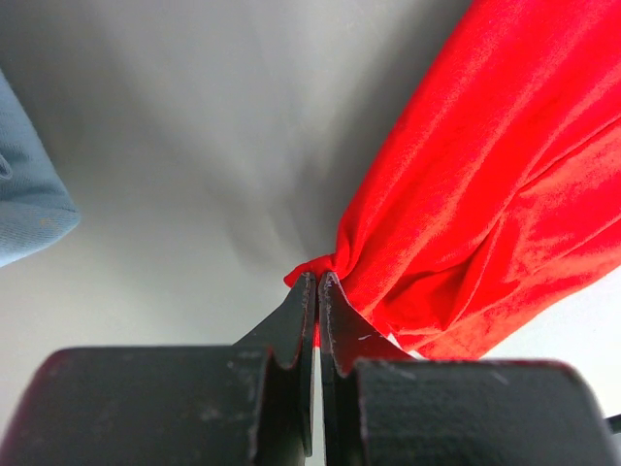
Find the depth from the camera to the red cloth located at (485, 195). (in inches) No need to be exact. Close to 7 inches.
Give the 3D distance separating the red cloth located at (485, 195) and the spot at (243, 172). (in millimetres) Around 107 millimetres.
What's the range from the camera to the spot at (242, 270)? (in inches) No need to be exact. About 8 inches.
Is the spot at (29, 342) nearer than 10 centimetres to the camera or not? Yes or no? No.
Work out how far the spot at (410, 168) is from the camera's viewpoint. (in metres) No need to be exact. It's roughly 0.15 metres from the lens.
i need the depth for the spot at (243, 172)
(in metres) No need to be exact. About 0.16 metres.
